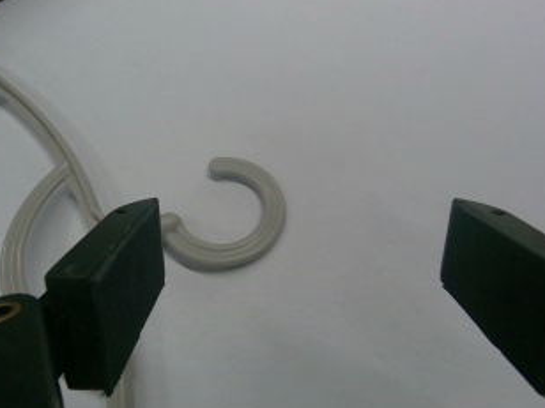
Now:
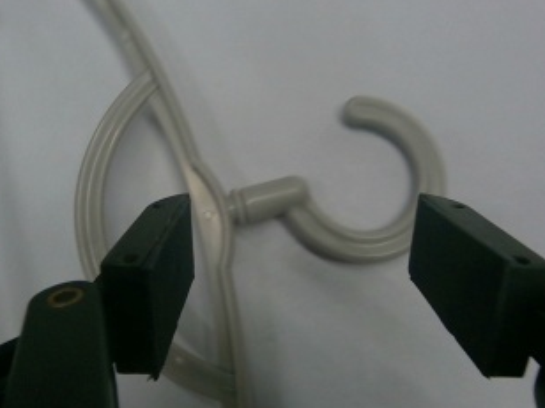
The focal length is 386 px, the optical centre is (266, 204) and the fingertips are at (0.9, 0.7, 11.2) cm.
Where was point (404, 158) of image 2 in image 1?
[256, 195]
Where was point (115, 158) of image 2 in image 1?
[39, 224]
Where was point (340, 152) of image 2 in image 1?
[207, 196]
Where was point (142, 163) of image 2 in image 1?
[62, 225]
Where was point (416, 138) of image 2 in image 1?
[263, 181]
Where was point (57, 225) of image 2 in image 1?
out of view
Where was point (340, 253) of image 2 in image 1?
[207, 262]
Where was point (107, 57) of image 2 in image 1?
[38, 157]
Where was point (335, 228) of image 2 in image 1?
[203, 245]
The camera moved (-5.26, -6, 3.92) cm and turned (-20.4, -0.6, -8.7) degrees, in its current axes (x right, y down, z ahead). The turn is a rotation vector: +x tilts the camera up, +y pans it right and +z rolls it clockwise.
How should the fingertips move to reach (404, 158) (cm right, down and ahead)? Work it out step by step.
In image 1: (256, 195)
Lens distortion: small
Without the rotation = (256, 195) rotated by (20.4, 0.6, 8.7) degrees = (272, 49)
Parallax in x = 272 - 404 = -132 px
Pixels from centre = 272 - 266 = 6 px
Depth = (focal length * move right - pixels from centre * move ahead) / parallax = (386 * (-5.26) - 6 * 3.92) / (-132) = (-2030.36 - 23.52) / (-132) = -2053.88 / (-132) = 15.6 cm
Right of the camera = (x - centre x) * depth / focal length = (404 - 266) * 15.6 / 386 = 5.6 cm
Down from the camera = (y - centre y) * depth / focal length = (158 - 204) * 15.6 / 386 = -1.9 cm
Offset = (right, down, depth) - fingertips = (5.6, -1.9, 15.6) - (0.9, 0.7, 11.2) = (4.7, -2.6, 4.4) cm
Would the fingertips close on that exact spot? no
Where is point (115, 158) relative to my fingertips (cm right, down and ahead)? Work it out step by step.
In image 1: (39, 224)
Lens distortion: small
Without the rotation = (39, 224) rotated by (20.4, 0.6, 8.7) degrees = (41, 46)
Parallax in y = 46 - 158 = -112 px
Pixels from centre = 46 - 204 = -158 px
Depth = (focal length * move down - pixels from centre * move ahead) / parallax = (386 * (-6) - (-158) * 3.92) / (-112) = (-2316 - (-619.36)) / (-112) = -1696.64 / (-112) = 15.1 cm
Right of the camera = (x - centre x) * depth / focal length = (115 - 266) * 15.1 / 386 = -5.9 cm
Down from the camera = (y - centre y) * depth / focal length = (158 - 204) * 15.1 / 386 = -1.8 cm
Offset = (right, down, depth) - fingertips = (-5.9, -1.8, 15.1) - (0.9, 0.7, 11.2) = (-6.8, -2.5, 3.9) cm
Would the fingertips close on that exact spot? no
